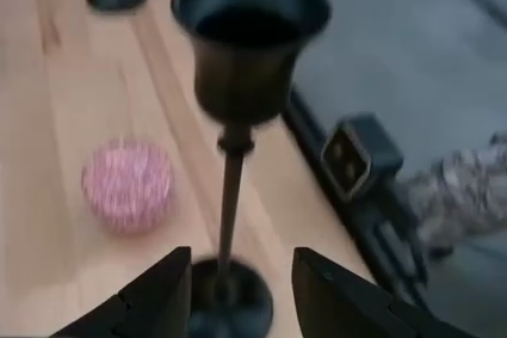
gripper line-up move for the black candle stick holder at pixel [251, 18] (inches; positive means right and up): [+0.0, +2.5]
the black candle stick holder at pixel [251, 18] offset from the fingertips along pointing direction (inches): 0.3
